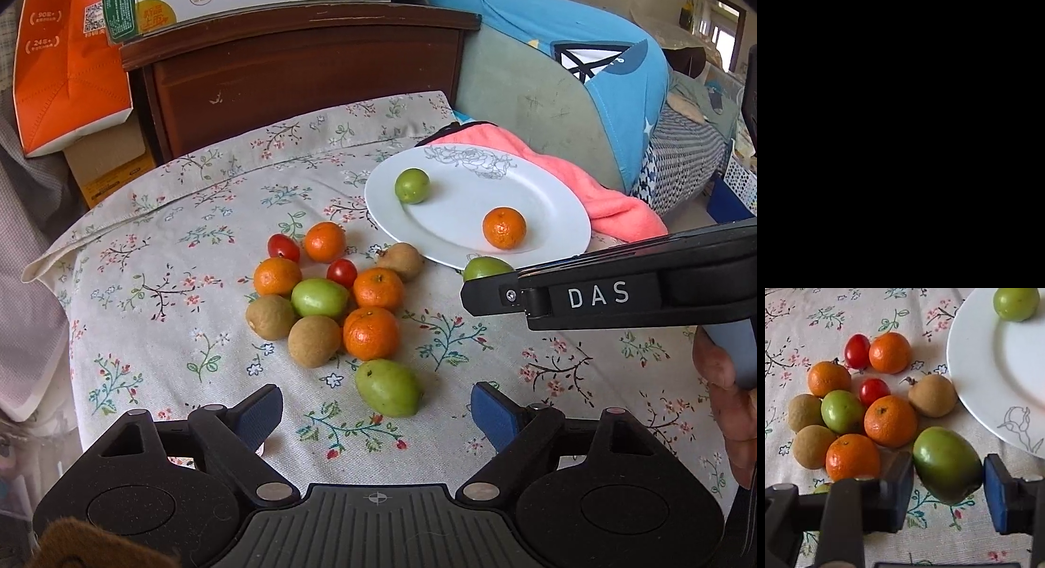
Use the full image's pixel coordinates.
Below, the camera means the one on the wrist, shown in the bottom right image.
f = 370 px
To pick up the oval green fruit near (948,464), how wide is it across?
Best guess: 22 mm.

